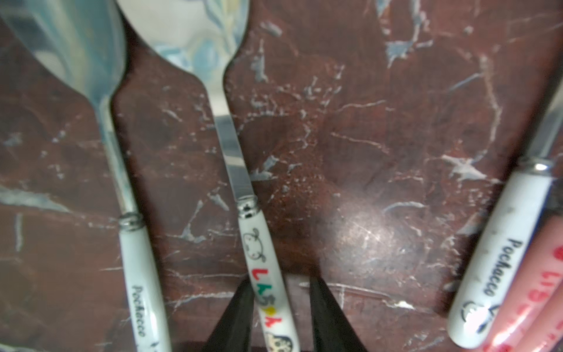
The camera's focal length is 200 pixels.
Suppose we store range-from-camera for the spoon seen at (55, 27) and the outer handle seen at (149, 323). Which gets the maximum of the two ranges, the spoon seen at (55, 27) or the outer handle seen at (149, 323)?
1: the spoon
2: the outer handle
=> 2: the outer handle
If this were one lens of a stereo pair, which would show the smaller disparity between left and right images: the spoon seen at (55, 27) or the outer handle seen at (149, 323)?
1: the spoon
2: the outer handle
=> 2: the outer handle
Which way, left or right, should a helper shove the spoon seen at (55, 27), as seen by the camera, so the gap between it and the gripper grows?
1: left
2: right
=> 1: left
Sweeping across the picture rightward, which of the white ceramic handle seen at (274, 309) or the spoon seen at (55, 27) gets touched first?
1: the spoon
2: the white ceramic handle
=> 1: the spoon
